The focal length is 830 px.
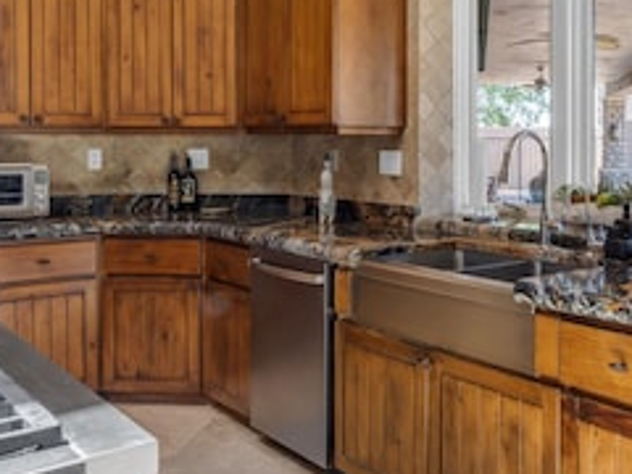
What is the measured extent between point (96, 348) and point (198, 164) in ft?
3.93

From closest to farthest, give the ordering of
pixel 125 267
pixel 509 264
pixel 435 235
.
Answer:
pixel 509 264
pixel 435 235
pixel 125 267

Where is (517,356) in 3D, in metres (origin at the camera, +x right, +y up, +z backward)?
(0.57, -0.33, -2.31)

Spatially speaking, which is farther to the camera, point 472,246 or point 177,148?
point 177,148

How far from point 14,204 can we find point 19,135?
1.55 feet

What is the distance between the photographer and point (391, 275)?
2801 millimetres

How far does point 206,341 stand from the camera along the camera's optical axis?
13.5 feet

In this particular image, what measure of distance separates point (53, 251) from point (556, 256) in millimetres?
2340

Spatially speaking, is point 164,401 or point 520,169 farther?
point 164,401

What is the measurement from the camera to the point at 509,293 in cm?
231

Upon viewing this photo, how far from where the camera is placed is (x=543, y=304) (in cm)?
218

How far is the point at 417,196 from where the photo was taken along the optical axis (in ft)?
12.1

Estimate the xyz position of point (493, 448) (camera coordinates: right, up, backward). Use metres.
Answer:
(0.53, -0.62, -2.44)

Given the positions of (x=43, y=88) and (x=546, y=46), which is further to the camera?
(x=43, y=88)

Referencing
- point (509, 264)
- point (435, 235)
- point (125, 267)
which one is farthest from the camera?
point (125, 267)

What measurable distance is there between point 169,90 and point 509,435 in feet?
8.81

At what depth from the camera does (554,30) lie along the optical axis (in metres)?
3.17

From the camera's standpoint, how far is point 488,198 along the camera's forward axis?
3581mm

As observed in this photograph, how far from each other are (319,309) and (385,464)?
24.3 inches

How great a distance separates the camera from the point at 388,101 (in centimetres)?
368

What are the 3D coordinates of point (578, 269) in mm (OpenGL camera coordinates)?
(815, -101, -2495)

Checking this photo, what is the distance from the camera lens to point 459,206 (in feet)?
12.0

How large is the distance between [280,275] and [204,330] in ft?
2.87
